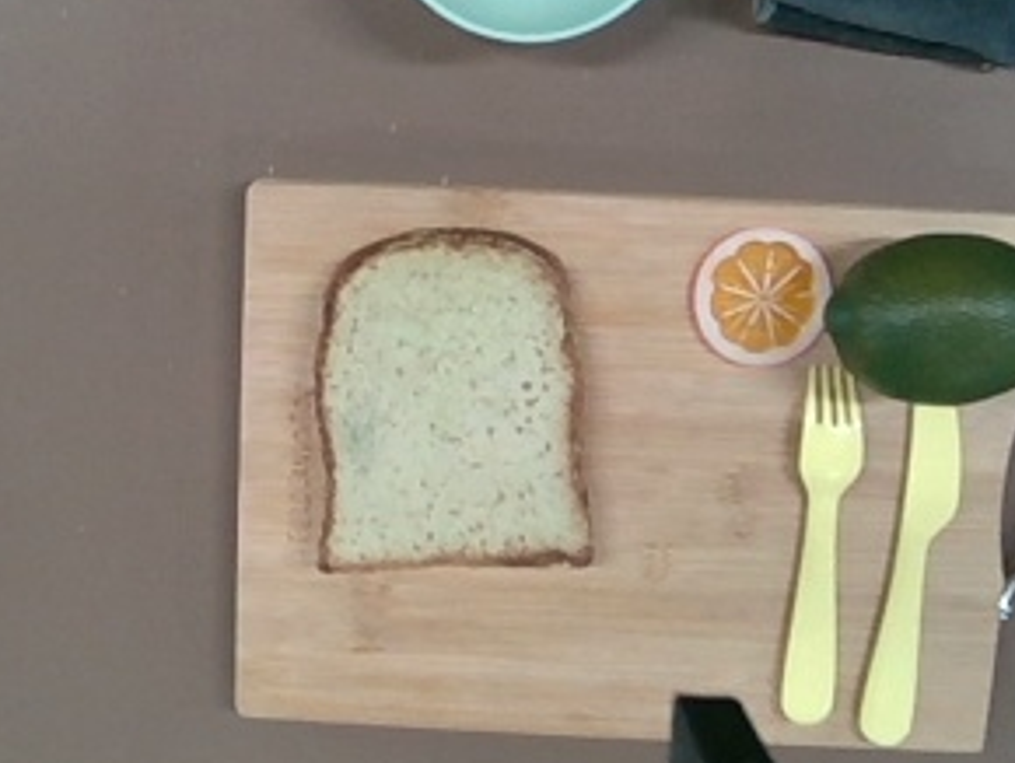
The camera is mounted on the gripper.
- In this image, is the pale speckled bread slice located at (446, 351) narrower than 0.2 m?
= Yes.
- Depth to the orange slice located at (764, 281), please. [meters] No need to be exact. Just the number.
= 0.56
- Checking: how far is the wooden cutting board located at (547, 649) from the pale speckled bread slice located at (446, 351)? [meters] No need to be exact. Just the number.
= 0.14
